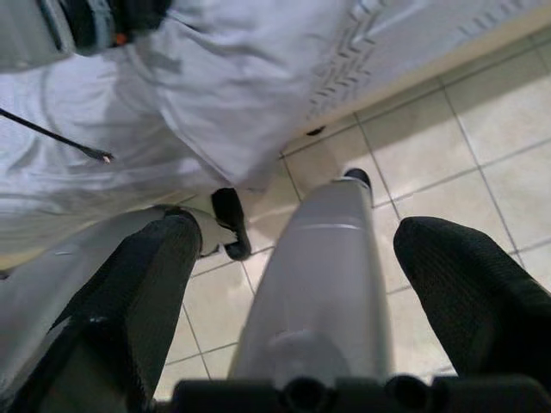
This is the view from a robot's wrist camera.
**Question:** Report the depth value at pixel (338, 96).
**Answer:** 19.5 inches.

**Question:** Pixel (503, 303) and pixel (53, 218): which one is nearer to the camera?
**Answer:** Pixel (503, 303).

**Question:** 40 inches — is pixel (71, 207) closer than that to the camera?
**Answer:** Yep.

**Question:** Answer this for the image: pixel (428, 169) closer to the camera than pixel (499, 337)?
**Answer:** Nope.

**Question:** Estimate the camera's range to pixel (467, 284).
**Answer:** 2.8 inches.

**Question:** Roughly how far is pixel (71, 207) from pixel (467, 284) in the actual scene?
**Answer:** 19.6 inches.

